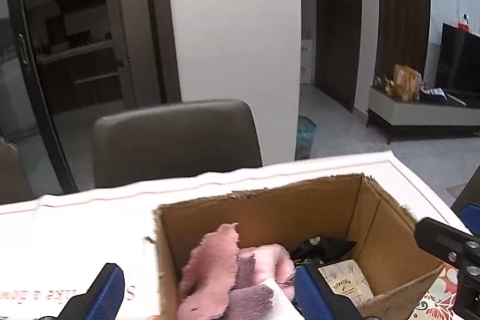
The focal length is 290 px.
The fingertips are 219 mm off the tabletop.
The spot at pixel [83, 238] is 0 mm above the tabletop.
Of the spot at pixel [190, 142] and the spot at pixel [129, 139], the spot at pixel [190, 142] is lower.
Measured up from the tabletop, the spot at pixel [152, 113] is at 100 mm.
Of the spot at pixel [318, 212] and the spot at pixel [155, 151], the spot at pixel [155, 151] is lower.
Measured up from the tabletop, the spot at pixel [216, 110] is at 90 mm.
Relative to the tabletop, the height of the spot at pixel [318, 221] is 95 mm.
